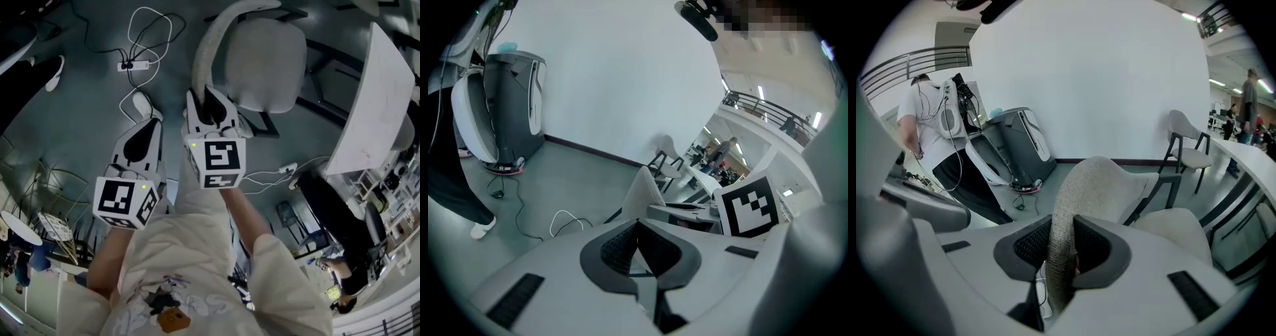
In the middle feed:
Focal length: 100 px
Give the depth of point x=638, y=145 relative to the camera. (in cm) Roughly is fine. 159 cm.
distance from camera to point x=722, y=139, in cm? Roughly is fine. 442 cm.
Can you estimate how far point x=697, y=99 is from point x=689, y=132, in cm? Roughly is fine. 58 cm.
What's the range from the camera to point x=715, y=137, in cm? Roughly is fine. 470 cm.
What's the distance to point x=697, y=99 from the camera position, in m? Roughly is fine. 1.25 m.
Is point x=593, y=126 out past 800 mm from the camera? Yes.
